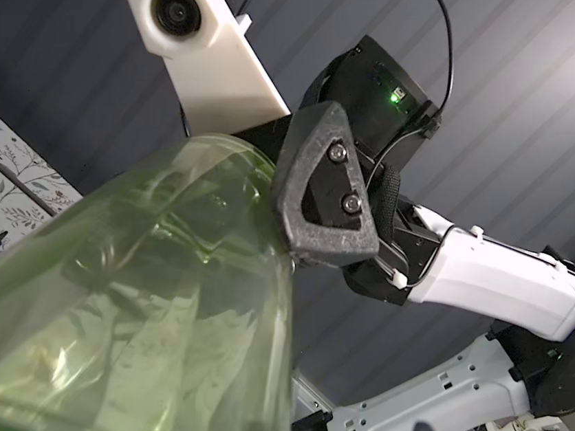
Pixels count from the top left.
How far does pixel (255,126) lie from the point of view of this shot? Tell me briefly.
Maybe 22.6 cm.

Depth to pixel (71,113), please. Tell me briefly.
Looks like 73.3 cm.

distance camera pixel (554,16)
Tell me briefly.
60.7 cm or so.

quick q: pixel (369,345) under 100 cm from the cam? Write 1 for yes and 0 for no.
1

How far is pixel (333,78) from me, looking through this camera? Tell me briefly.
Close to 28.8 cm.

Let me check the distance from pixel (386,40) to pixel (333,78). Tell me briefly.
Around 40.7 cm.

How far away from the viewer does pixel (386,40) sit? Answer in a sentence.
Pixel (386,40) sits about 64.6 cm away.

